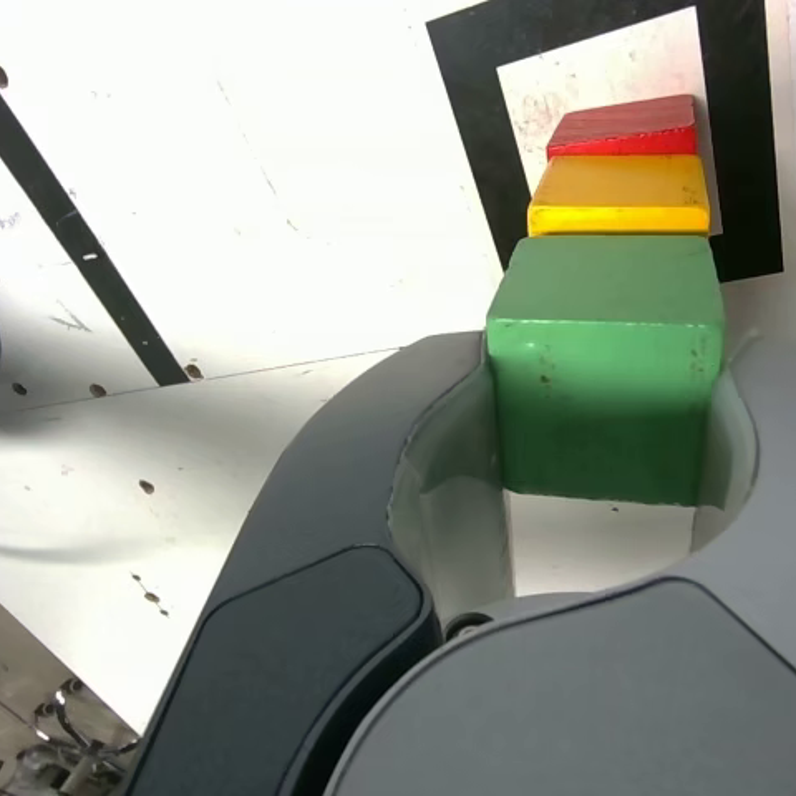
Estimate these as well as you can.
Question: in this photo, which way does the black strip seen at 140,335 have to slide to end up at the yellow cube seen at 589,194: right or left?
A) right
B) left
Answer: A

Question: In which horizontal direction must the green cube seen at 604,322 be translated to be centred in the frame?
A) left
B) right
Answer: A

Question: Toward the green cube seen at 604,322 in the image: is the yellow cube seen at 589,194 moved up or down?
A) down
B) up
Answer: A

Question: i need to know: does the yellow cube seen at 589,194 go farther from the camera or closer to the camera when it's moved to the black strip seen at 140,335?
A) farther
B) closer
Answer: A

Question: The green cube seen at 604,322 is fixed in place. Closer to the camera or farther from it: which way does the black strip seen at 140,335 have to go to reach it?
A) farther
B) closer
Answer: B

